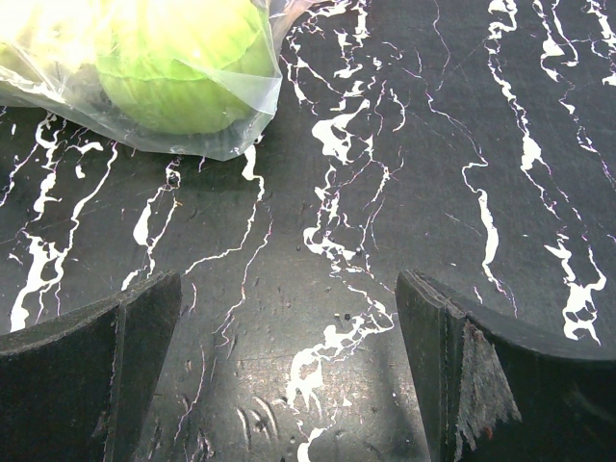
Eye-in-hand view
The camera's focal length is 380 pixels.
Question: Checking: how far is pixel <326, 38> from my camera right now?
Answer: 29.5 cm from the camera.

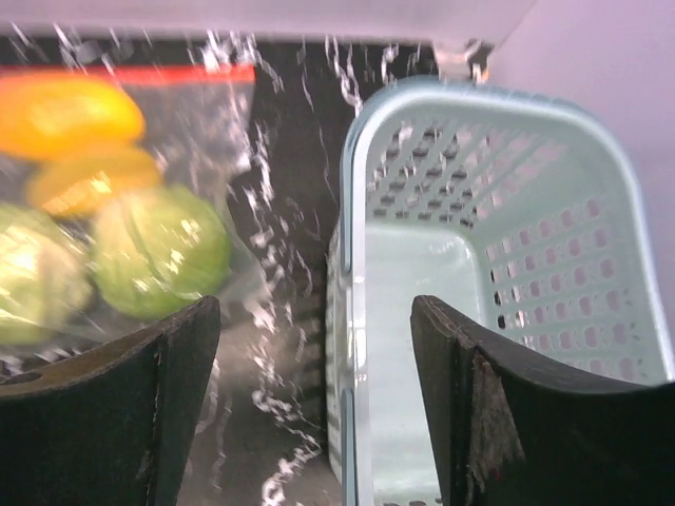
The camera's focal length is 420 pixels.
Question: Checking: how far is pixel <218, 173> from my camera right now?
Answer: 38.6 cm from the camera.

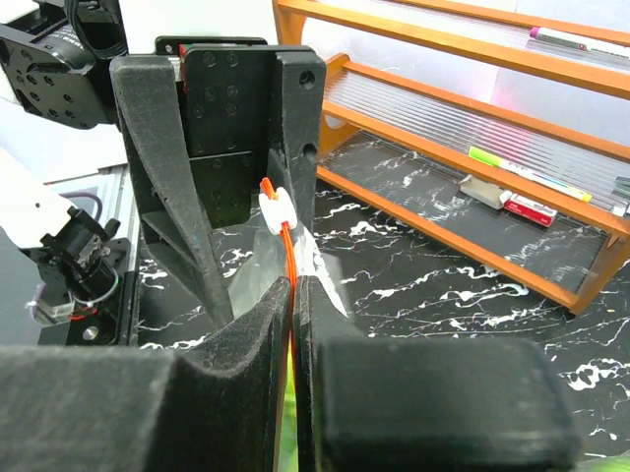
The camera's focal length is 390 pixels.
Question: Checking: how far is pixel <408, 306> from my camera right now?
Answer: 52.2 cm from the camera.

